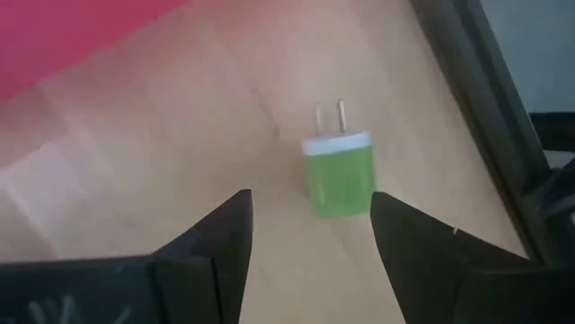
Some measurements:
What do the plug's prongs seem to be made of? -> They seem to be made of metal.
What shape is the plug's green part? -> It is boxy, with a roughly square face.
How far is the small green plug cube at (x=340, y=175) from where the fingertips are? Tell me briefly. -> My estimate: 3.6 cm.
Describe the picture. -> A green and white plug with two metal prongs lies on a pale wood-like surface between two dark gripper fingers, with something pink in the top left corner.
